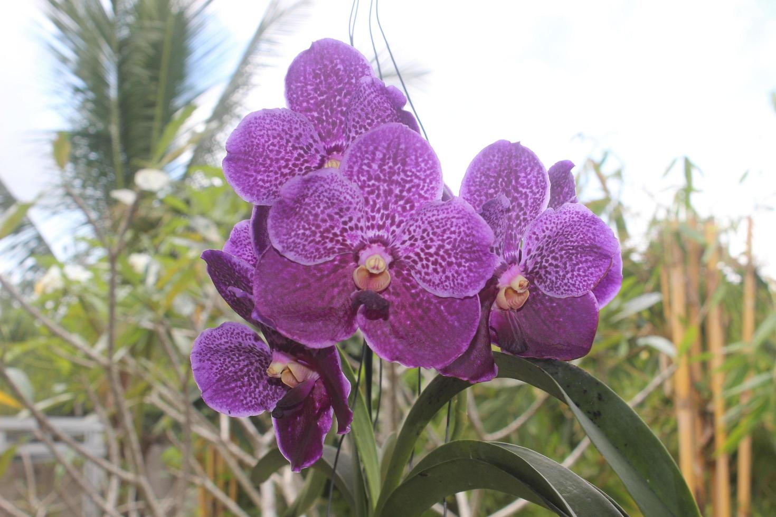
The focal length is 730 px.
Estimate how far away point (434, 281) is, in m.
0.29
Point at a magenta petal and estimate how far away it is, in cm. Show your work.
Location: (420, 324)
Edge pixels: (358, 318), (475, 330)
Apparent span = √((475 - 358)² + (330 - 318)²) = 118 px
Real span ≈ 4.8 cm
Depth = focal length · real span / apparent span = 730 · 4.8 / 118 = 29.7 cm
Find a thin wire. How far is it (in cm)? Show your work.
Location: (379, 395)
Edge pixels: (376, 428), (381, 360)
Apparent span = √((381 - 376)² + (428 - 360)²) = 68 px
Real span ≈ 3.8 cm
Depth = focal length · real span / apparent span = 730 · 3.8 / 68 = 40.8 cm
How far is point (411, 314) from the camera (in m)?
0.30
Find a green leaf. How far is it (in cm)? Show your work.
Location: (364, 436)
Edge pixels: (341, 350), (373, 507)
Apparent span = √((373 - 341)² + (507 - 350)²) = 160 px
Real span ≈ 8.0 cm
Depth = focal length · real span / apparent span = 730 · 8.0 / 160 = 36.5 cm
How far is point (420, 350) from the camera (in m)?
0.29
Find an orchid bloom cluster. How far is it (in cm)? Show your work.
Location: (386, 254)
Edge pixels: (209, 269), (613, 235)
Apparent span = √((613 - 209)² + (269 - 235)²) = 405 px
Real span ≈ 17.2 cm
Depth = focal length · real span / apparent span = 730 · 17.2 / 405 = 31.0 cm
